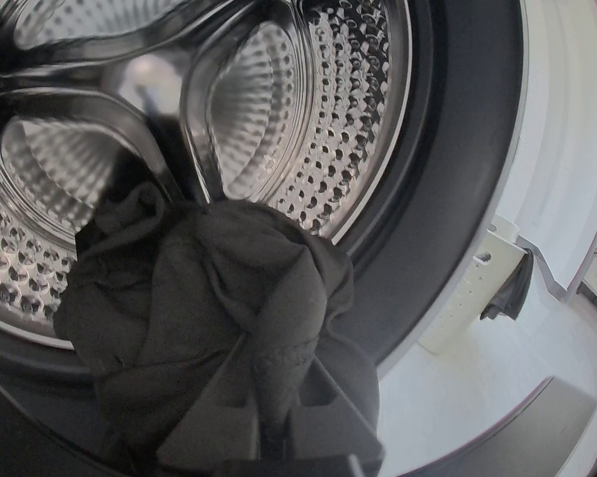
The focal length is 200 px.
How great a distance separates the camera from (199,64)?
164mm

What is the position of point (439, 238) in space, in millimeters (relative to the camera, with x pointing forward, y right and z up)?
(109, 83, -1)

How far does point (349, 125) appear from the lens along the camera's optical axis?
10.17 inches

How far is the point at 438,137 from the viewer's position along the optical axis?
11.0 centimetres

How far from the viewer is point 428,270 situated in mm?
108

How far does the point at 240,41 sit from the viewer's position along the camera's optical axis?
0.186 meters

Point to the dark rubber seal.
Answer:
(456, 116)

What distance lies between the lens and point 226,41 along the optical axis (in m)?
0.172

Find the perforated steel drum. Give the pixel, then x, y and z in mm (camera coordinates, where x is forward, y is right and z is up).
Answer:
[125,79], at (123, -172, 163)

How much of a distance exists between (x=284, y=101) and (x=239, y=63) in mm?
108

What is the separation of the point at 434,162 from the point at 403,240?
54mm

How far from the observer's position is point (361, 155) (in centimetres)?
25.1

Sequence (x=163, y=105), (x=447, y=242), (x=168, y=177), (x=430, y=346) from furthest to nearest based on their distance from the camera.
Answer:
(x=430, y=346) > (x=168, y=177) > (x=163, y=105) > (x=447, y=242)

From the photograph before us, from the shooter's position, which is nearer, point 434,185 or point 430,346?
point 434,185

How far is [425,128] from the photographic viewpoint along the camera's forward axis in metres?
0.115

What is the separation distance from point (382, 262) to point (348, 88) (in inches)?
9.69

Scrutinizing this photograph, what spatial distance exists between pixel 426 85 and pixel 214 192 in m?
0.279

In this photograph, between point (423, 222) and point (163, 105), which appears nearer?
point (423, 222)

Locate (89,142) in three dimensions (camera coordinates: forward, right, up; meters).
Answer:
(0.146, -0.242, 0.111)
